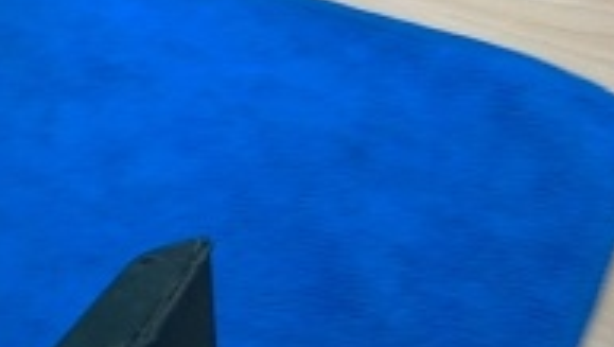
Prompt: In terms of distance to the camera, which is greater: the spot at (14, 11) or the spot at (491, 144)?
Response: the spot at (14, 11)

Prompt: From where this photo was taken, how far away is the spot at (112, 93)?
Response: 23.4 centimetres

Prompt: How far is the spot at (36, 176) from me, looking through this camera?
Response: 21.3 centimetres

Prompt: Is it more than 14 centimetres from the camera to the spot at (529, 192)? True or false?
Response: true

